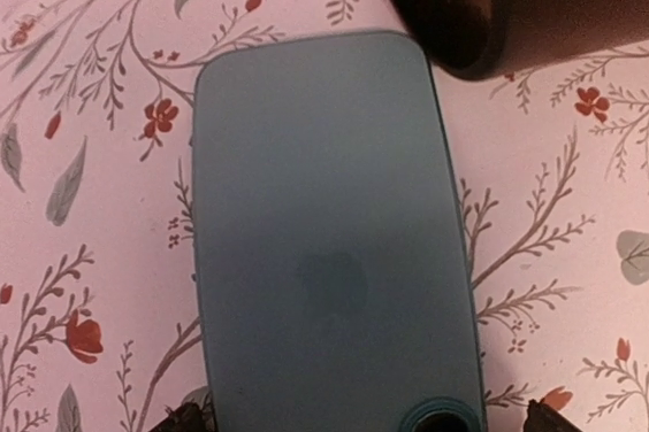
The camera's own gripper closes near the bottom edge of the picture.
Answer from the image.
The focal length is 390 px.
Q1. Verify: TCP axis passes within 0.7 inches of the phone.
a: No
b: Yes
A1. a

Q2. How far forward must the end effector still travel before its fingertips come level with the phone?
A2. 0.8 inches

